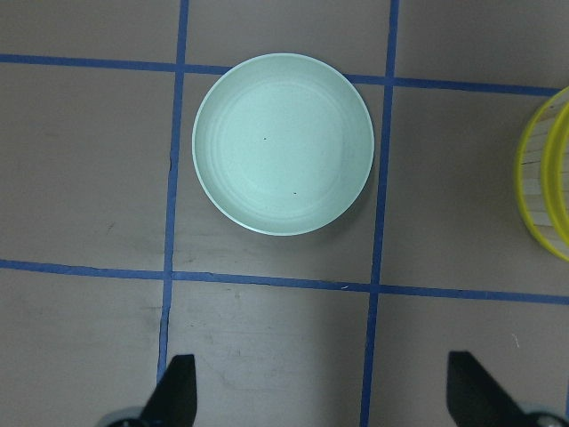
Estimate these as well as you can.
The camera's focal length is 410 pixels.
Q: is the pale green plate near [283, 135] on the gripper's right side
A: No.
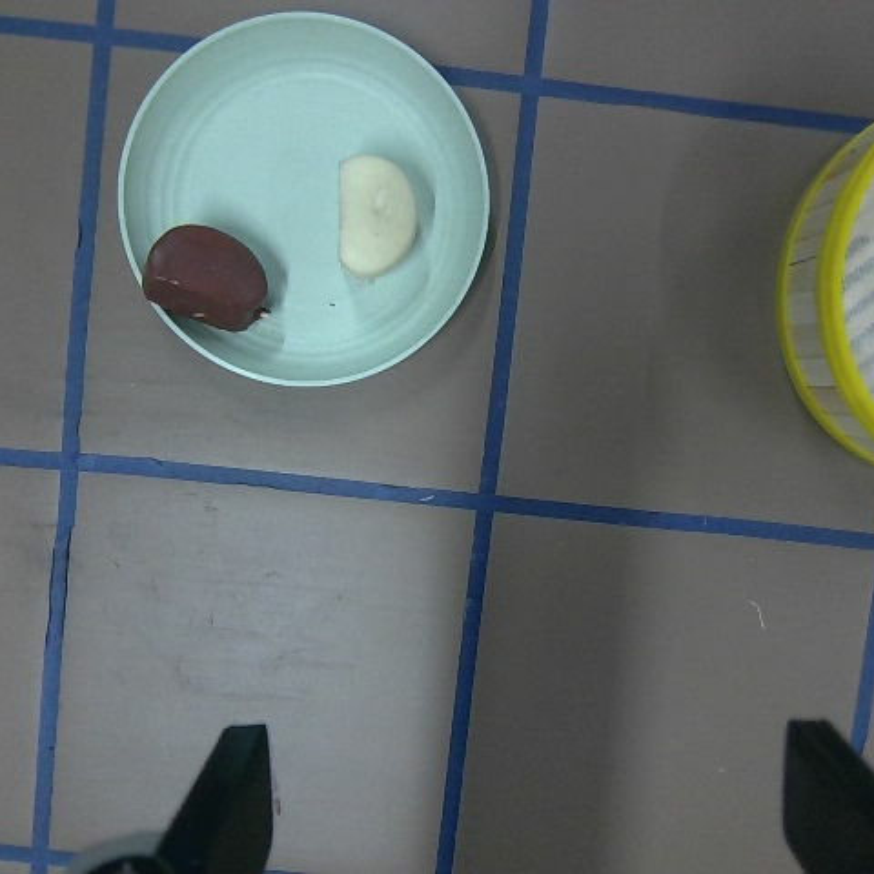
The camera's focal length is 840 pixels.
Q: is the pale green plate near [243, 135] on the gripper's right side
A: No.
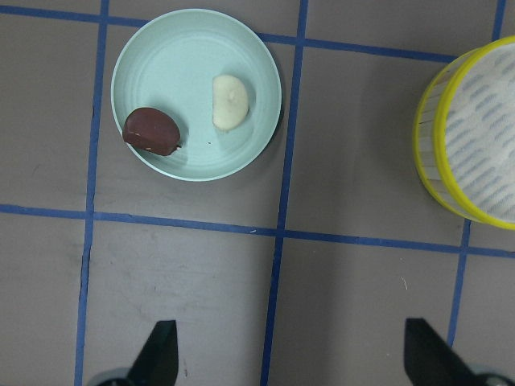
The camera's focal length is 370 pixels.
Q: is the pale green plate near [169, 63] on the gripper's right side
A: No.
